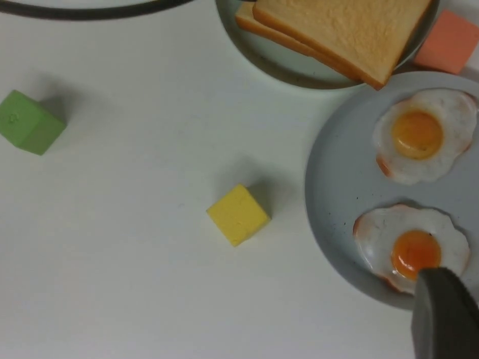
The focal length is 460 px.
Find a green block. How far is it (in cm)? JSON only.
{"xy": [22, 121], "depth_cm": 36.2}
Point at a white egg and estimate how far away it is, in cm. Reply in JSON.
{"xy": [424, 127], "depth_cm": 37.1}
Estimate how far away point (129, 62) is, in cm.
40.4
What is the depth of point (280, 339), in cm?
37.0
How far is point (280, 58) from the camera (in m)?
0.398
